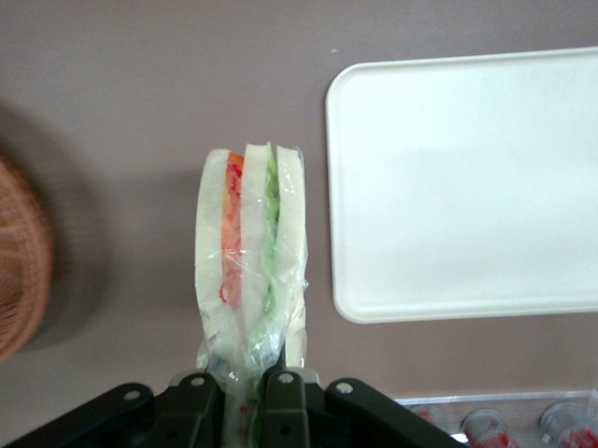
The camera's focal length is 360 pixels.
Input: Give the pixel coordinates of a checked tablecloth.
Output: not in this picture
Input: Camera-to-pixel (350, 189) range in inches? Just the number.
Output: 14.6
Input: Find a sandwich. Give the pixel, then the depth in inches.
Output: (251, 271), 5.4 inches
